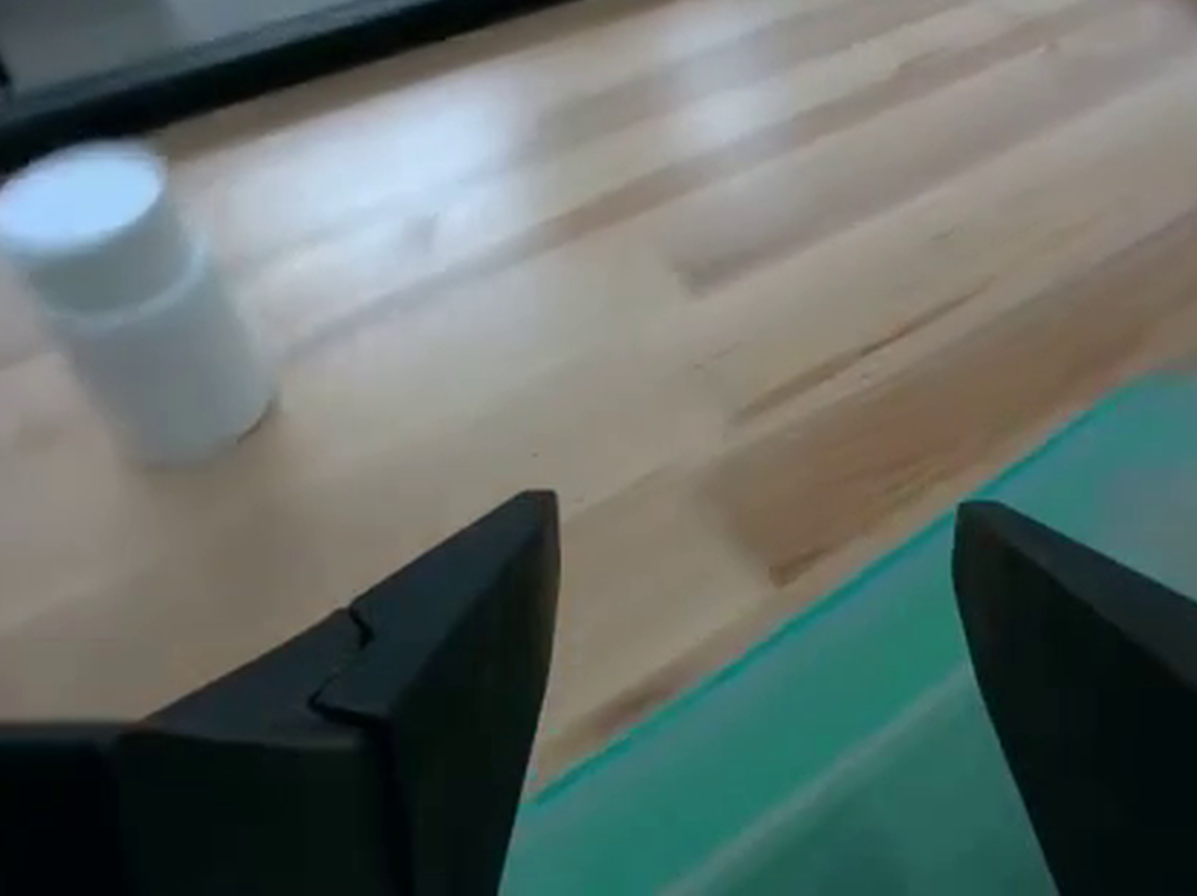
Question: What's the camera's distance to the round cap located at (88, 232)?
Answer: Its depth is about 199 millimeters.

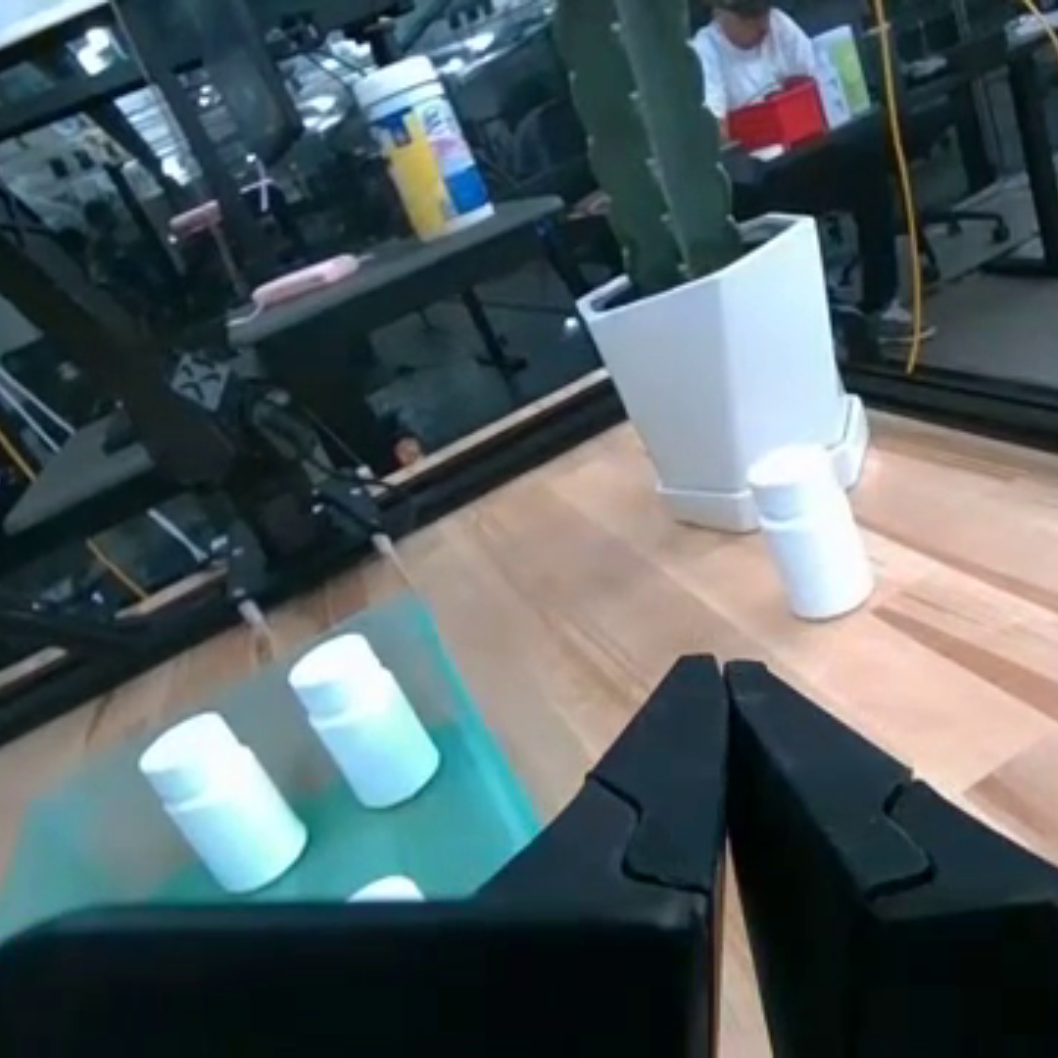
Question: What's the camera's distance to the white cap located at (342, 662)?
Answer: Its depth is about 410 millimeters.

